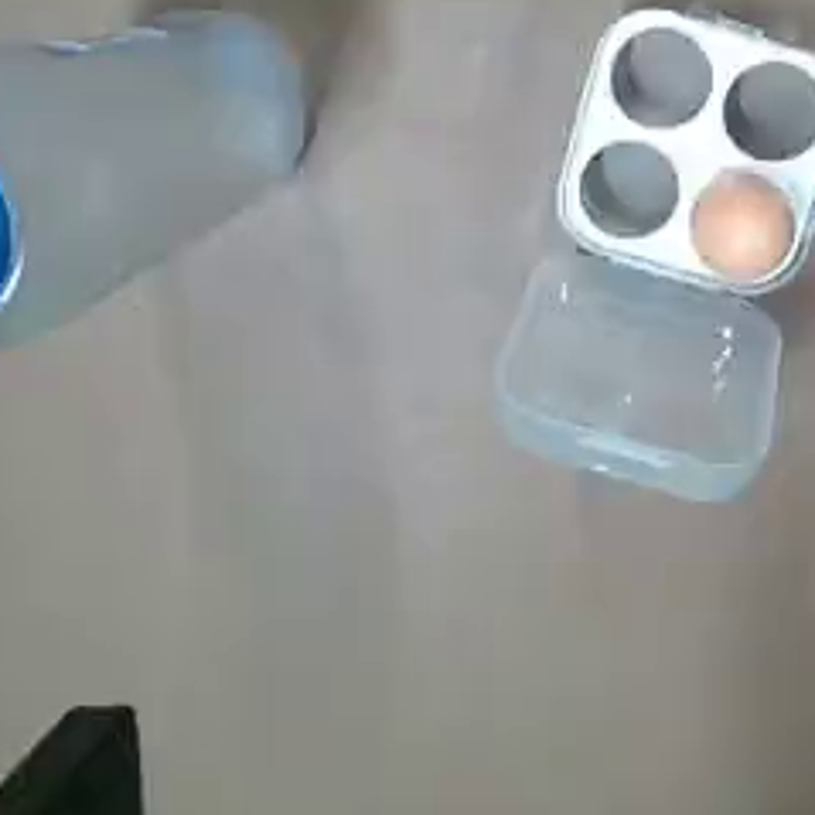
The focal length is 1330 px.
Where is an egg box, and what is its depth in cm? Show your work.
Location: (639, 366)
Endpoints: (614, 474), (742, 25)
Span in pixels = √((742 − 614)² + (474 − 25)²) = 467 px
True span ≈ 18.1 cm
Distance from the camera = focal length × true span ÷ span in pixels = 1330 × 18.1 ÷ 467 = 51.5 cm
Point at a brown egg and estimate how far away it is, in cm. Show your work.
Location: (745, 216)
Endpoints: (711, 269), (773, 187)
Span in pixels = √((773 − 711)² + (269 − 187)²) = 103 px
True span ≈ 4.0 cm
Distance from the camera = focal length × true span ÷ span in pixels = 1330 × 4.0 ÷ 103 = 51.7 cm
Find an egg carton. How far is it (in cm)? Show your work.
Location: (697, 97)
Endpoints: (669, 277), (741, 25)
Span in pixels = √((741 − 669)² + (277 − 25)²) = 262 px
True span ≈ 10.3 cm
Distance from the camera = focal length × true span ÷ span in pixels = 1330 × 10.3 ÷ 262 = 52.3 cm
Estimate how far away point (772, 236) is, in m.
0.515
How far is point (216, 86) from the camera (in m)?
0.490
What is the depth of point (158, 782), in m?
0.662
